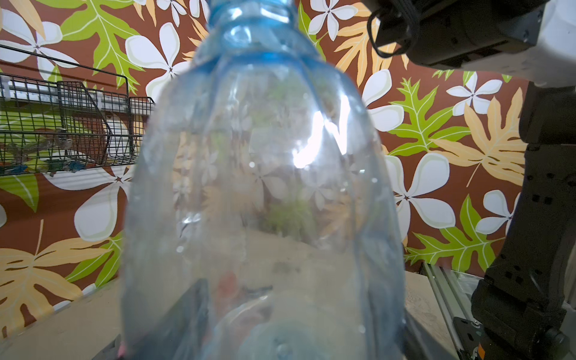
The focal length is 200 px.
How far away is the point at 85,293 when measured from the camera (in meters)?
0.46

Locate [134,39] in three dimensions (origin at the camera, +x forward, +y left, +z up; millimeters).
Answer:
(485, 367, 312)

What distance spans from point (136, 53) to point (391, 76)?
66.3 cm

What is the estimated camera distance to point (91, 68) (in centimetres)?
39.7

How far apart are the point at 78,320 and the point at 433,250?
856 mm

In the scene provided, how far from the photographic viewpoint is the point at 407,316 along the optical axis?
7.8 centimetres

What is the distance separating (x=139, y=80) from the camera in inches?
19.97

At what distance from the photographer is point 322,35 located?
2.019ft

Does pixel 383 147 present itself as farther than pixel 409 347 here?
Yes

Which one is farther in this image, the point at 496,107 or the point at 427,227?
the point at 427,227

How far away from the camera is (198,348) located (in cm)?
7.1

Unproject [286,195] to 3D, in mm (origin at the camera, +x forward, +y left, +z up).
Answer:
(102, 0, -8)

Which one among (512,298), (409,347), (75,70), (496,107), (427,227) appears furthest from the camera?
(427,227)

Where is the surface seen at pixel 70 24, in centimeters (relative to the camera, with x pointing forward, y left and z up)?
(38.4, 41.3, 27.5)

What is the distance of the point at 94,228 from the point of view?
0.46 metres

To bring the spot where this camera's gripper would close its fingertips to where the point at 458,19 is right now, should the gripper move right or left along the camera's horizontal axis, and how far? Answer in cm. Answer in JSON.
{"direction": "right", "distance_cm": 12.0}

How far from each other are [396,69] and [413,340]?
644 mm

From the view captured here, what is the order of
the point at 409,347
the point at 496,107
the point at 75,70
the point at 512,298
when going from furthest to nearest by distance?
1. the point at 496,107
2. the point at 75,70
3. the point at 512,298
4. the point at 409,347

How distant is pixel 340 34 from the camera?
59.3 cm

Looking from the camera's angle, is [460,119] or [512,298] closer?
[512,298]

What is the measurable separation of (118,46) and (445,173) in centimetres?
86.2

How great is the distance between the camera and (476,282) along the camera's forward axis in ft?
1.75

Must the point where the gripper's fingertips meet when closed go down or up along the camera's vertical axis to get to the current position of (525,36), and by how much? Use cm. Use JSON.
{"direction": "up", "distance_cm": 13.9}

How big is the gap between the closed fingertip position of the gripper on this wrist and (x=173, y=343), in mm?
47

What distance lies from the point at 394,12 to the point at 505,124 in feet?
1.86

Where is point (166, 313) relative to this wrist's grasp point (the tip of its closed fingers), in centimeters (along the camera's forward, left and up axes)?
(-2.2, 4.4, 0.4)

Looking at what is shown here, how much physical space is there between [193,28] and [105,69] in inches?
12.06
